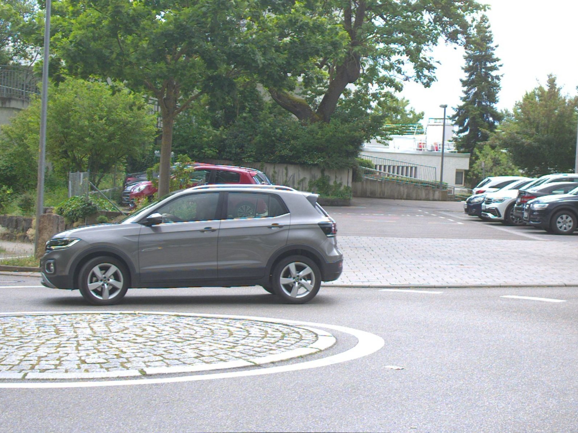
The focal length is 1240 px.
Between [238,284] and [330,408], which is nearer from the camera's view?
[330,408]

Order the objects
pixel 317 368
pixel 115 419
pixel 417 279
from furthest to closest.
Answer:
pixel 417 279 → pixel 317 368 → pixel 115 419

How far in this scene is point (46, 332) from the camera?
39.4 ft

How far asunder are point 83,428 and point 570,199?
88.1ft

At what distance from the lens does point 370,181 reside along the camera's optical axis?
184 ft

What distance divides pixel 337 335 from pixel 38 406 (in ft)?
15.2

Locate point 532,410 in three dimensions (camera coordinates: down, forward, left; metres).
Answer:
(1.35, 8.72, -1.71)

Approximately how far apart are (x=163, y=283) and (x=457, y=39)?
132 feet

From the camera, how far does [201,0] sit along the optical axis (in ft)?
88.5

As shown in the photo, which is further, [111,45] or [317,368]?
[111,45]

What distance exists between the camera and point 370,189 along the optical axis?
56.1 m

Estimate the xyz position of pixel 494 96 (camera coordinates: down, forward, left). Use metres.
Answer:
(-7.66, 79.81, -13.26)

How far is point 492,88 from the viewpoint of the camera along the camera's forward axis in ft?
260

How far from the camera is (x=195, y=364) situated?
34.3ft

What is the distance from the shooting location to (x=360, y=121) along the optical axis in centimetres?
5292

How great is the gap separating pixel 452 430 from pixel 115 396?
100 inches

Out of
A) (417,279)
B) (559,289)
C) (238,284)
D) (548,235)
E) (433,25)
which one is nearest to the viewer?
(238,284)

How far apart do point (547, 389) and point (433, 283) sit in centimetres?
994

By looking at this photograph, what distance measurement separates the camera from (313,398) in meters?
8.91

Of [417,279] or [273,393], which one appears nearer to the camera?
[273,393]

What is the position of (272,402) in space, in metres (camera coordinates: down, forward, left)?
(1.31, 8.74, 0.12)

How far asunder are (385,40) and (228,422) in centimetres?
5373

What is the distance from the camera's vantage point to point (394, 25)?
5381cm
